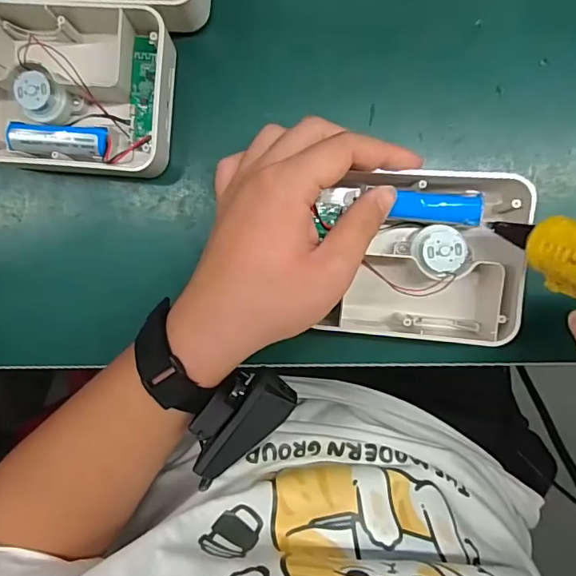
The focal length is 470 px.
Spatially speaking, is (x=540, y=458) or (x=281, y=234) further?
(x=540, y=458)

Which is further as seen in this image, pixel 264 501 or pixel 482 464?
pixel 482 464

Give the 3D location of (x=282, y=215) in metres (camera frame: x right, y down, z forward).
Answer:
(-0.004, -0.037, 0.243)

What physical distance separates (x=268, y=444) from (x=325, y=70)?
0.891ft

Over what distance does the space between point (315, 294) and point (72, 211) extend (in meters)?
0.194

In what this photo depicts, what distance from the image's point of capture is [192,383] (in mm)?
257

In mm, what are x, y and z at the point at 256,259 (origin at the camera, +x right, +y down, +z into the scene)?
(-18, -15, 245)

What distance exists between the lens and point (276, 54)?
1.047 ft

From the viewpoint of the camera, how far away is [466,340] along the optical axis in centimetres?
29.9

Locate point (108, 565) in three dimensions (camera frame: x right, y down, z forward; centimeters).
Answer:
(-10.8, 16.6, 27.4)

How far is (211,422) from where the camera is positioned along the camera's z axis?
26.7 centimetres

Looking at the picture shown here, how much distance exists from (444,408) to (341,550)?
10.67 inches

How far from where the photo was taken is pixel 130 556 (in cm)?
28.2

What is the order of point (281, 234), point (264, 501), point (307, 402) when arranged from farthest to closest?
point (307, 402) → point (264, 501) → point (281, 234)

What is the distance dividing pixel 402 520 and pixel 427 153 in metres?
0.255

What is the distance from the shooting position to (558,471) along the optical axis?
48.4cm

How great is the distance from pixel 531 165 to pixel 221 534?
31.7cm

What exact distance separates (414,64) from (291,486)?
0.298m

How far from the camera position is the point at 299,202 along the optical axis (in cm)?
24.6

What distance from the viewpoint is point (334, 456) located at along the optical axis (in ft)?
1.244

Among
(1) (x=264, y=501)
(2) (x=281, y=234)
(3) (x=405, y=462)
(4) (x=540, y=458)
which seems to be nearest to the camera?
(2) (x=281, y=234)

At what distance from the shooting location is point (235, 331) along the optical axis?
0.822ft

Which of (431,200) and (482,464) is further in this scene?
(482,464)
